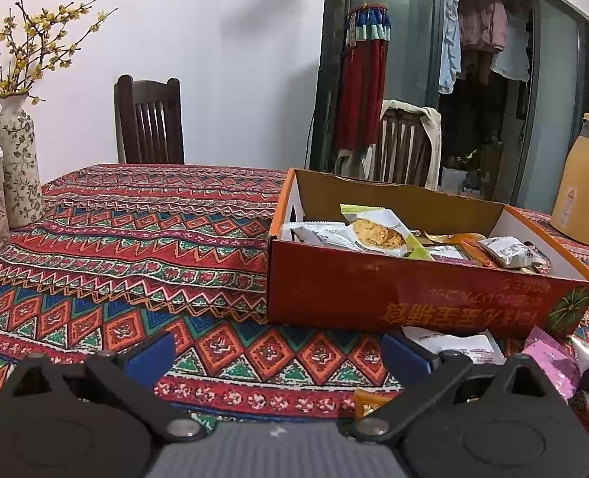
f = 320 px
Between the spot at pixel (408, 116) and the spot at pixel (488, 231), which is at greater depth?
spot at pixel (408, 116)
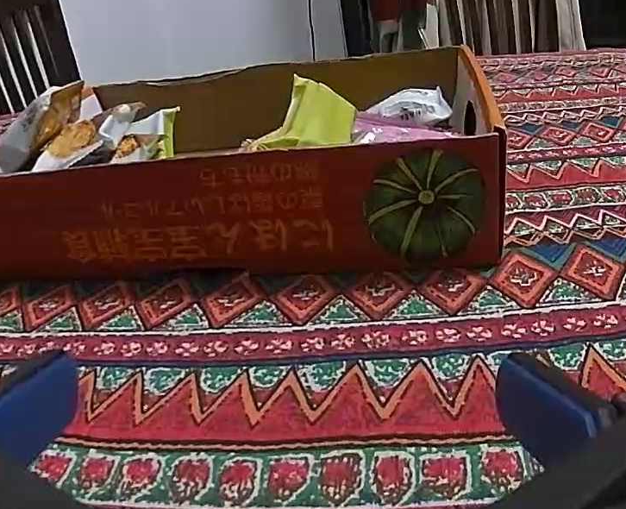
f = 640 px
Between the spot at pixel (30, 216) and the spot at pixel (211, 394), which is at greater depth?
spot at pixel (30, 216)
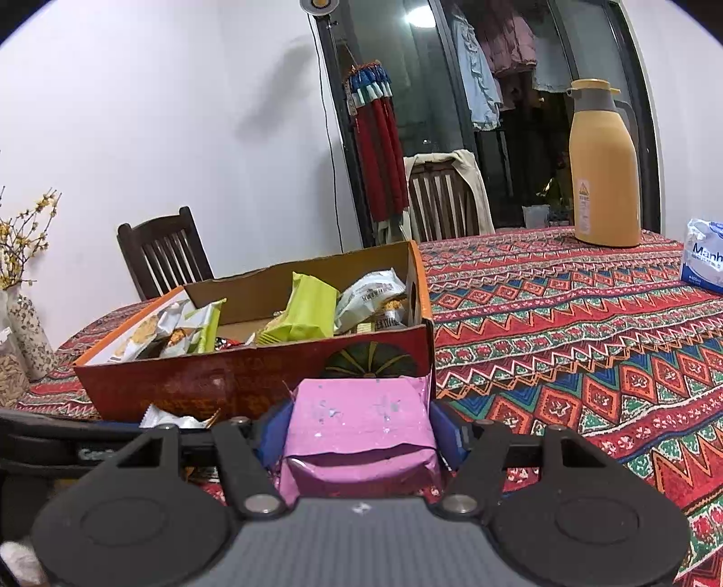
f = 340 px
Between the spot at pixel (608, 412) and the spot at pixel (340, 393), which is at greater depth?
spot at pixel (608, 412)
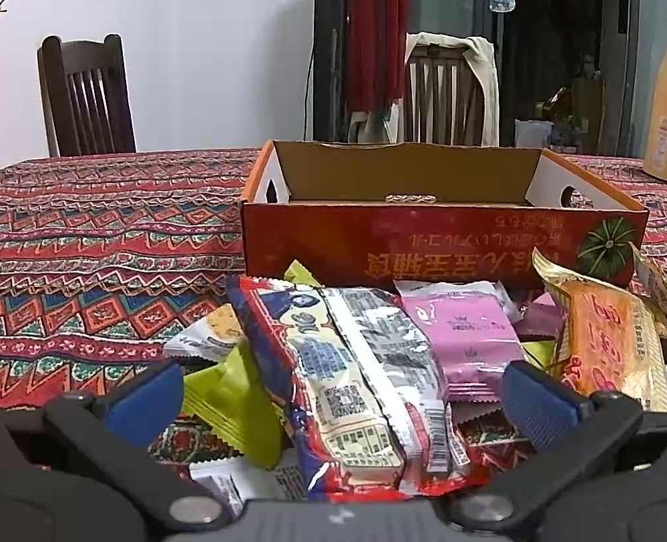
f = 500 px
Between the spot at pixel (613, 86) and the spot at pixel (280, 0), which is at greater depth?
spot at pixel (613, 86)
